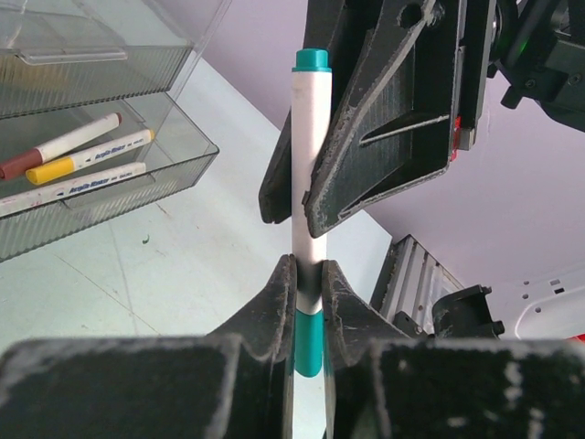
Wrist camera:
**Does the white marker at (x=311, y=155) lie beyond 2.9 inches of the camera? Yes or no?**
yes

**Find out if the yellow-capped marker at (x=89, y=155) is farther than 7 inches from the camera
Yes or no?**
yes

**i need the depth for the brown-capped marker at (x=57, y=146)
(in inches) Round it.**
12

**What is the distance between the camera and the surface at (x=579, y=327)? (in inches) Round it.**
14

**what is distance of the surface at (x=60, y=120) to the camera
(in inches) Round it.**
13

